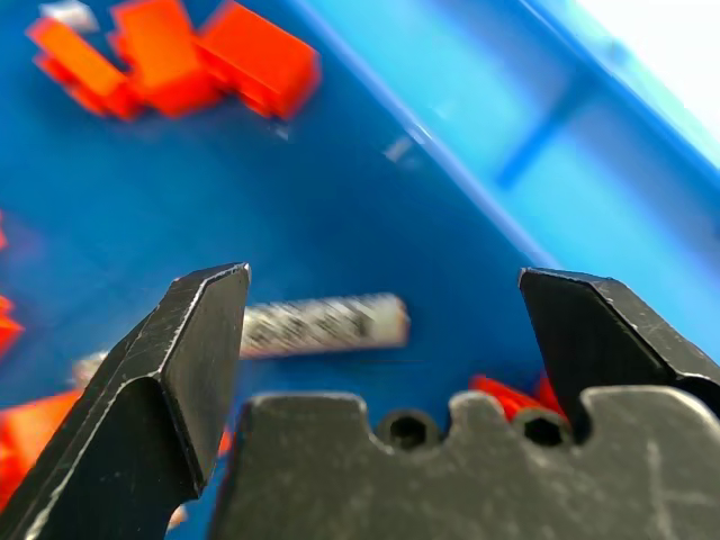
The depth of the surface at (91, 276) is 13.1 centimeters.
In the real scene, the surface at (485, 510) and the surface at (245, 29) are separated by 14.3 centimeters, point to point.
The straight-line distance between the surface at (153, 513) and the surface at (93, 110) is 12.9 centimeters.
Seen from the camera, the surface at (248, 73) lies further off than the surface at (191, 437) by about 6.7 centimeters.
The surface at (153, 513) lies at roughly 6.1 centimeters from the camera.
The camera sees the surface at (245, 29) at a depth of 13.6 centimeters.
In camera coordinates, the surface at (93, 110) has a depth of 14.1 centimeters.
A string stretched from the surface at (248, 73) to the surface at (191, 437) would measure 10.7 centimeters.
